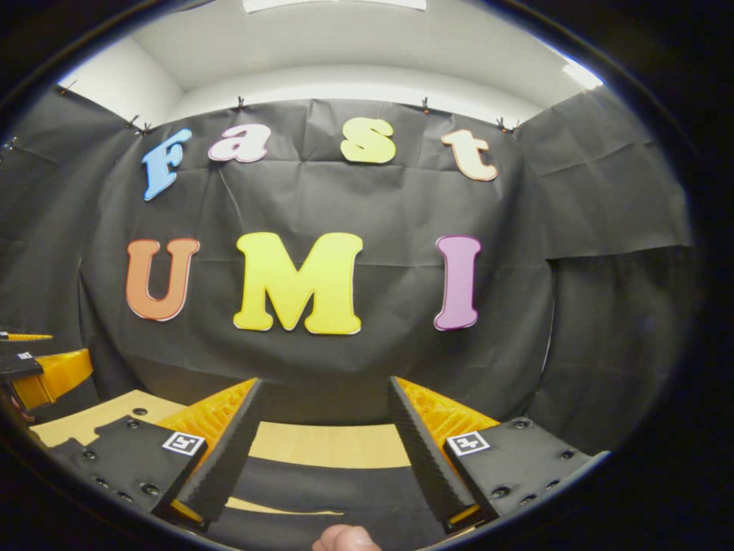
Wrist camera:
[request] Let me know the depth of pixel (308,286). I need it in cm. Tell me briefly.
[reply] It's about 62.1 cm away.
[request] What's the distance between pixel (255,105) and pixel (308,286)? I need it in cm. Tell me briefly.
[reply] roughly 85.3 cm
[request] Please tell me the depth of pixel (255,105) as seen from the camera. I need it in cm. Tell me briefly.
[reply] 67.5 cm from the camera.
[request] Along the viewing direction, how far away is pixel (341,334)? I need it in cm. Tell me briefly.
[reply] It's about 62.7 cm away.
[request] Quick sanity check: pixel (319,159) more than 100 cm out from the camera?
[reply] no
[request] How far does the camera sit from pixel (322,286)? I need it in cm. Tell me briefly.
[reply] It's roughly 62.4 cm from the lens.
